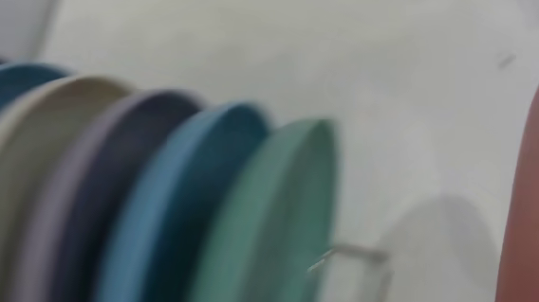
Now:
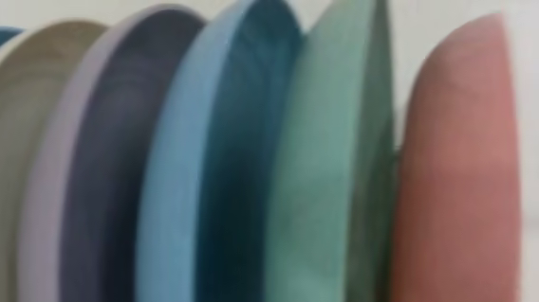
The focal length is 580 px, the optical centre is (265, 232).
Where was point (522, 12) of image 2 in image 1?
[485, 168]
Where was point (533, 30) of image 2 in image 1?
[488, 184]
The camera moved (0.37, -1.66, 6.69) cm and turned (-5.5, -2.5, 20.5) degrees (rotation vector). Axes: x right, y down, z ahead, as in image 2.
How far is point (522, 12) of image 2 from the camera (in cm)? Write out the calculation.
Match in image 1: (485, 168)
Lens distortion: small
Without the rotation = (485, 168) rotated by (5.5, 2.5, -20.5) degrees = (471, 29)
Parallax in x = 471 - 522 = -51 px
Pixels from centre = 471 - 265 = 206 px
Depth = (focal length * move right - pixels from centre * move ahead) / parallax = (580 * 0.37 - 206 * 6.69) / (-51) = (214.6 - 1378.14) / (-51) = -1163.54 / (-51) = 22.8 cm
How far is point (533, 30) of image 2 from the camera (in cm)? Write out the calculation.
Match in image 1: (488, 184)
Lens distortion: small
Without the rotation = (488, 184) rotated by (5.5, 2.5, -20.5) degrees = (479, 44)
Parallax in x = 479 - 533 = -54 px
Pixels from centre = 479 - 265 = 214 px
Depth = (focal length * move right - pixels from centre * move ahead) / parallax = (580 * 0.37 - 214 * 6.69) / (-54) = (214.6 - 1431.66) / (-54) = -1217.06 / (-54) = 22.5 cm
